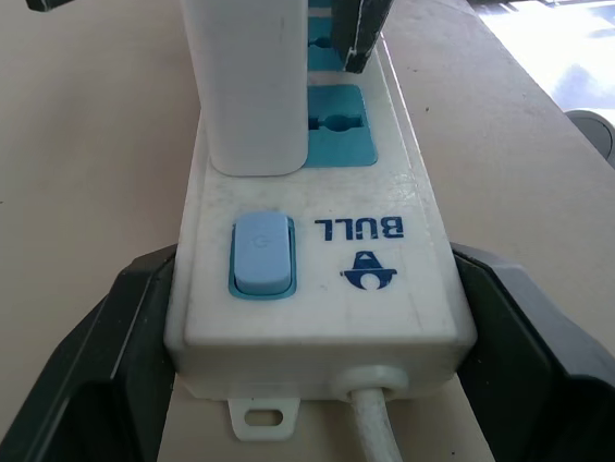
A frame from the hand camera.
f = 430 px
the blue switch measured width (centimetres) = 1.1
